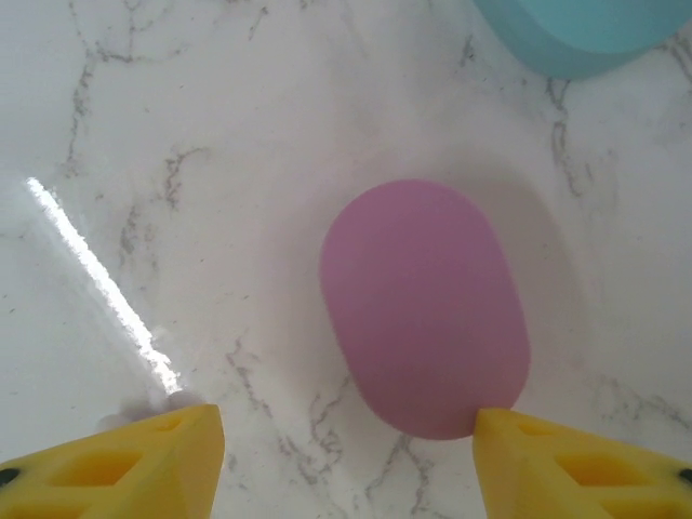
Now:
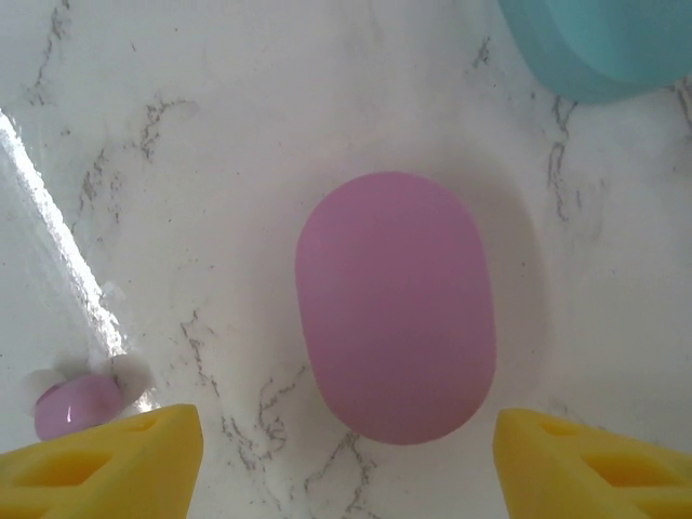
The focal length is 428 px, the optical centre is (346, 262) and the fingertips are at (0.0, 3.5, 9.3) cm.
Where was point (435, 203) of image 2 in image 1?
[443, 205]
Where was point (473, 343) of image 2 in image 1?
[504, 331]
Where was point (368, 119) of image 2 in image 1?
[367, 134]
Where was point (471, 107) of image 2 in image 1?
[466, 104]
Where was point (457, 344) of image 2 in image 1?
[489, 334]
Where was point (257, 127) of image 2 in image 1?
[267, 160]
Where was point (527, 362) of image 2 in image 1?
[566, 342]
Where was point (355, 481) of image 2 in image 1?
[415, 483]
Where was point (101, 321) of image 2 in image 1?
[155, 363]
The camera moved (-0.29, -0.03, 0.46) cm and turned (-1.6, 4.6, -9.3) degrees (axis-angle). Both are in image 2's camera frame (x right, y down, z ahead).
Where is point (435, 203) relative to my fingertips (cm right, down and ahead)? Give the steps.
In image 1: (443, 205)
Lens distortion: small
Corrected for the turn = (443, 205) rotated by (1.6, -4.6, 9.3) degrees = (417, 207)
Shift in x = 417 - 435 = -18 px
Pixels from centre = 417 - 346 = 71 px
Depth = (focal length × move right - pixels from centre × move ahead) / shift = (428 × (-0.29) - 71 × 0.46) / (-18) = (-124.12 - 32.66) / (-18) = -156.78 / (-18) = 8.7 cm
Right of the camera = (x - centre x) × depth / focal length = (435 - 346) × 8.7 / 428 = 1.8 cm
Down from the camera = (y - centre y) × depth / focal length = (203 - 262) × 8.7 / 428 = -1.2 cm
Offset = (right, down, depth) - fingertips = (1.8, -1.2, 8.7) - (0.0, 3.5, 9.3) = (1.8, -4.7, -0.6) cm
Between the fingers? no
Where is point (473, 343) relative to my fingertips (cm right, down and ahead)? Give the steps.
In image 1: (504, 331)
Lens distortion: small
Corrected for the turn = (504, 331) rotated by (1.6, -4.6, 9.3) degrees = (454, 338)
Shift in x = 454 - 473 = -19 px
Pixels from centre = 454 - 346 = 108 px
Depth = (focal length × move right - pixels from centre × move ahead) / shift = (428 × (-0.29) - 108 × 0.46) / (-19) = (-124.12 - 49.68) / (-19) = -173.8 / (-19) = 9.1 cm
Right of the camera = (x - centre x) × depth / focal length = (473 - 346) × 9.1 / 428 = 2.7 cm
Down from the camera = (y - centre y) × depth / focal length = (343 - 262) × 9.1 / 428 = 1.7 cm
Offset = (right, down, depth) - fingertips = (2.7, 1.7, 9.1) - (0.0, 3.5, 9.3) = (2.7, -1.8, -0.2) cm
Between the fingers? maybe
